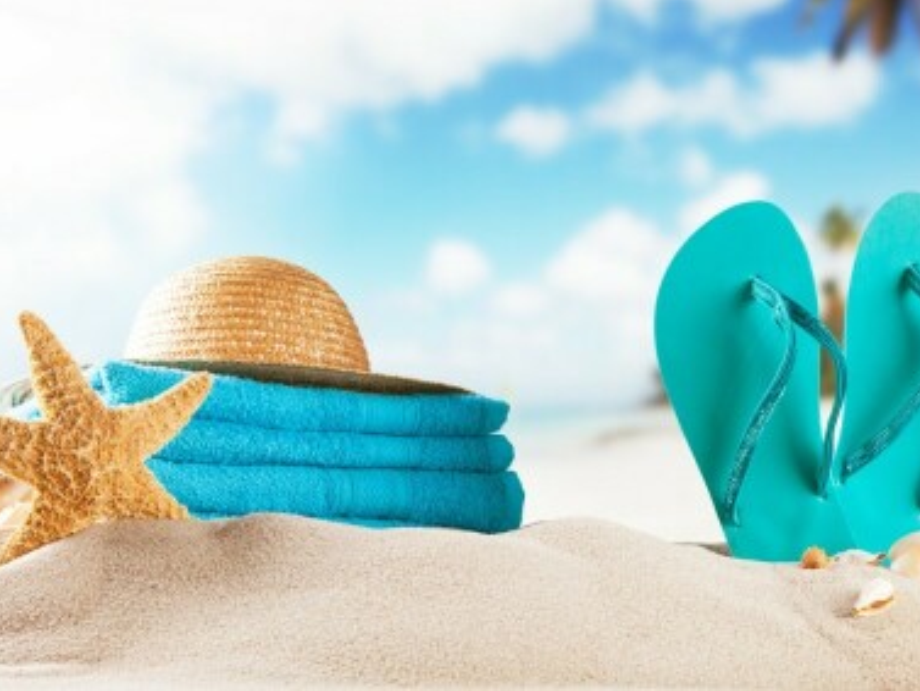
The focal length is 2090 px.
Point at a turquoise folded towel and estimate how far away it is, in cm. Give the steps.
Position in the image: (311, 406)
Opposite edges: (91, 382), (501, 426)
Span in pixels = sqrt((501 - 91)**2 + (426 - 382)**2) = 412 px
Actual span ~ 26.9 cm
Distance from the camera = focal length * actual span / span in pixels = 2090 * 26.9 / 412 = 136.5 cm
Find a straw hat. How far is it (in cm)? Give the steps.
Position in the image: (252, 330)
Opposite edges: (3, 389), (462, 389)
Span in pixels = 462 - 3 = 459 px
Actual span ~ 32.5 cm
Distance from the camera = focal length * actual span / span in pixels = 2090 * 32.5 / 459 = 148.0 cm
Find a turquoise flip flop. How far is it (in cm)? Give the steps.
Position in the image: (752, 382)
Opposite edges: (723, 213), (784, 560)
Span in pixels = sqrt((784 - 723)**2 + (560 - 213)**2) = 352 px
Actual span ~ 24.8 cm
Distance from the camera = focal length * actual span / span in pixels = 2090 * 24.8 / 352 = 147.2 cm
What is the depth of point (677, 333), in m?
1.476
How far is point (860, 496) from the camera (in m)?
1.478
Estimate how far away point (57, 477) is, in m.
1.174
